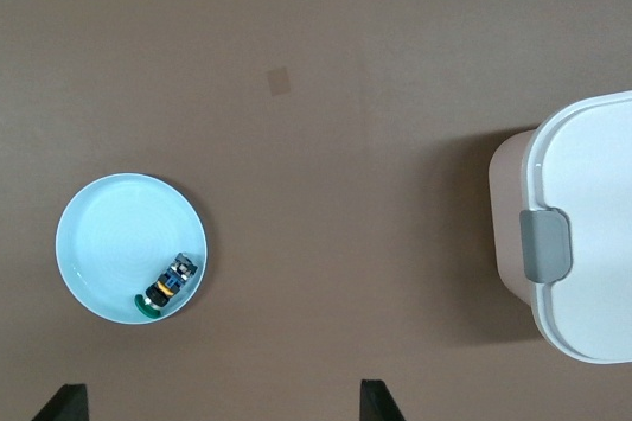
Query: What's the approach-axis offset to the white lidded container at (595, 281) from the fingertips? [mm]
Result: Roughly 229 mm.
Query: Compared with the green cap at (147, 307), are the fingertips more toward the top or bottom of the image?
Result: The fingertips are closer to the bottom edge than the green cap at (147, 307).
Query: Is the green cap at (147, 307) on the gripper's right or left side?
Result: The answer is left.
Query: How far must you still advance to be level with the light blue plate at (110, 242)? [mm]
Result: Estimated 405 mm.
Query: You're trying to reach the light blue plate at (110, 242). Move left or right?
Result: I'm going with left.
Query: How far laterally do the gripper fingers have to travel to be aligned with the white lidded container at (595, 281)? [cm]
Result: About 30.3 cm right.
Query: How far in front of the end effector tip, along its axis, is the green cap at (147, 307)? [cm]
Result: The green cap at (147, 307) is 37.8 cm ahead.
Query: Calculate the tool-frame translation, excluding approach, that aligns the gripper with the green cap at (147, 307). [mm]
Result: It's 120 mm left and 80 mm down in the gripper's frame.
